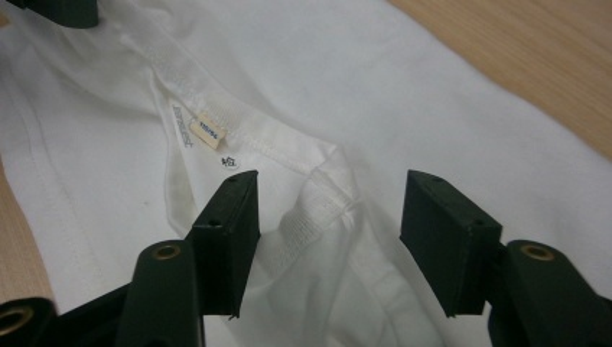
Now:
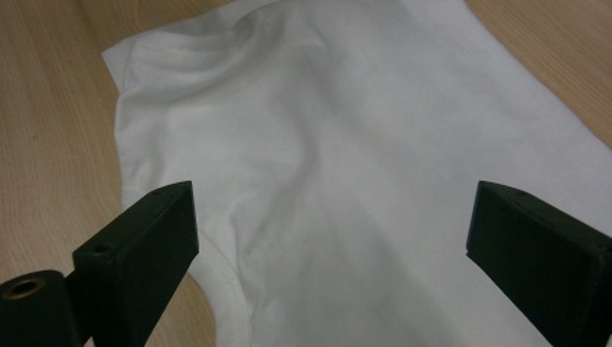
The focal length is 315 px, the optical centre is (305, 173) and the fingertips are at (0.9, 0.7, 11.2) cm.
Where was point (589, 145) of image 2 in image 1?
[441, 57]
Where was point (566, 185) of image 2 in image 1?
[417, 101]
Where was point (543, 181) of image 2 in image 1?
[394, 100]
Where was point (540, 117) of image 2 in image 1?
[390, 38]
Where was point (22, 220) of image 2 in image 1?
out of view
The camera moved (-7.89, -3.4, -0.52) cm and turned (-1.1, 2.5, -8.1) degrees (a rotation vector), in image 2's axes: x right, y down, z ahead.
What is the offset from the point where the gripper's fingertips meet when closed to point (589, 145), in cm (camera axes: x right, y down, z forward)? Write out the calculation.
In image 1: (441, 57)
Lens distortion: small
With the camera's turn undone = (441, 57) rotated by (1.1, -2.5, 8.1) degrees = (441, 72)
Parallax in x = 441 - 589 = -148 px
Pixels from centre = 441 - 305 = 136 px
Depth = (focal length * move right - pixels from centre * move ahead) / parallax = (315 * (-7.89) - 136 * (-0.52)) / (-148) = (-2485.35 - (-70.72)) / (-148) = -2414.63 / (-148) = 16.3 cm
Right of the camera: about 14.9 cm
Down from the camera: about -1.5 cm
Offset = (right, down, depth) - fingertips = (14.9, -1.5, 16.3) - (0.9, 0.7, 11.2) = (14.0, -2.2, 5.1) cm
Would the fingertips close on that exact spot? no
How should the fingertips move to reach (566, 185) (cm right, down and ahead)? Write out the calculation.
In image 1: (417, 101)
Lens distortion: small
With the camera's turn undone = (417, 101) rotated by (1.1, -2.5, 8.1) degrees = (411, 111)
Parallax in x = 411 - 566 = -155 px
Pixels from centre = 411 - 305 = 106 px
Depth = (focal length * move right - pixels from centre * move ahead) / parallax = (315 * (-7.89) - 106 * (-0.52)) / (-155) = (-2485.35 - (-55.12)) / (-155) = -2430.23 / (-155) = 15.7 cm
Right of the camera: about 13.2 cm
Down from the camera: about 0.6 cm
Offset = (right, down, depth) - fingertips = (13.2, 0.6, 15.7) - (0.9, 0.7, 11.2) = (12.3, -0.1, 4.5) cm
Would the fingertips close on that exact spot? no
